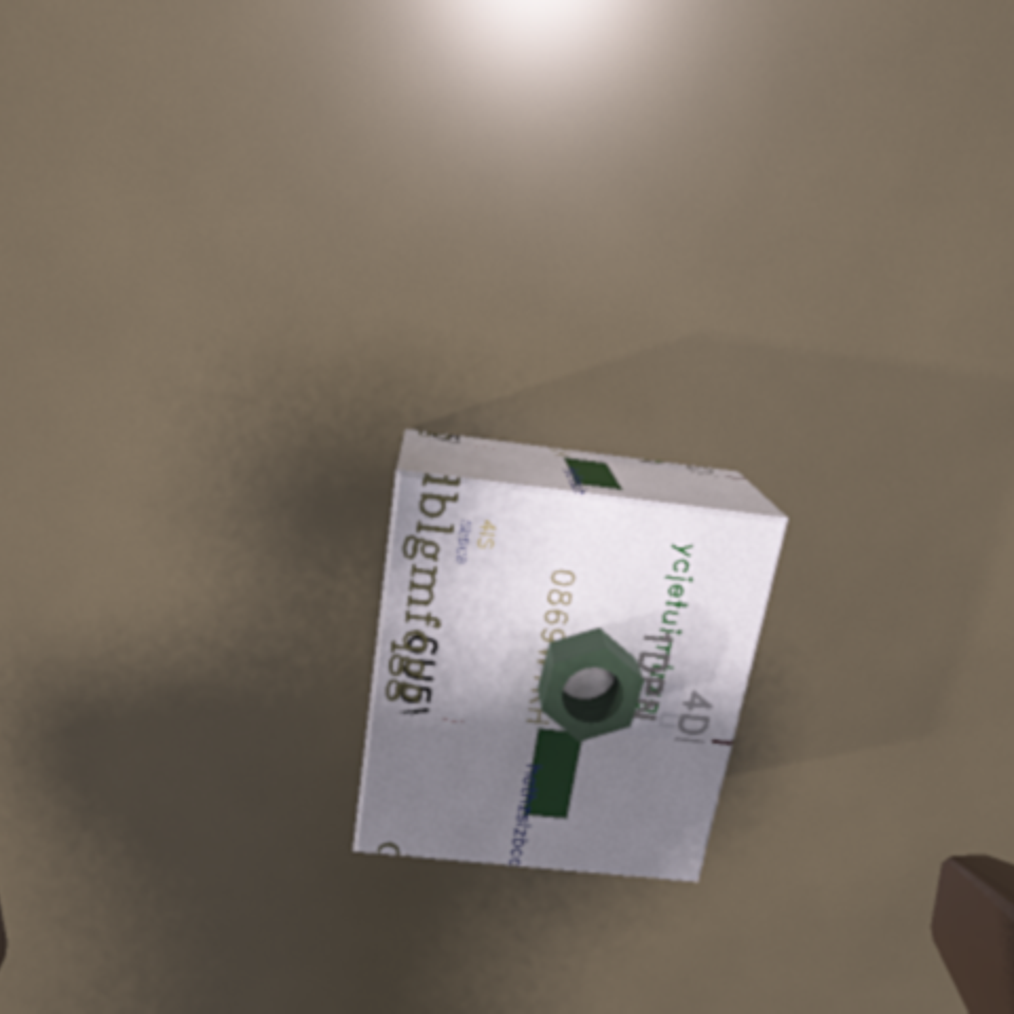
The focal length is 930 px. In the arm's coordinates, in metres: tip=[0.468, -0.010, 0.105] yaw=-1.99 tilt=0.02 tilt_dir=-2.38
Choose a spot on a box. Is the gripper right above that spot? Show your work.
Box: pixel (491, 624)
Going straight down, the gripper lands at: (464, 570)
Gap right in the picture ≈ 0.004 m
Gap up in the picture ≈ -0.010 m
Picture right, in the arm's axes = (cos(yaw), sin(yaw)) = (cos(-1.99), sin(-1.99)) = (-0.407, -0.913)
Picture up, in the arm's axes = (-sin(yaw), cos(yaw)) = (0.913, -0.407)
Move = gap right × picture right + gap up × picture up = 0.004 × (-0.407, -0.913) + (-0.010) × (0.913, -0.407) = (-0.011, 0.000) m
Target = tip + move = (0.468, -0.010) + (-0.011, 0.000) = (0.457, -0.010) m
Distance to move = √((-0.011)² + 0.000²) = 0.011 m
Lined up (within 0.02 m)? 0.011 < 0.02, so yes
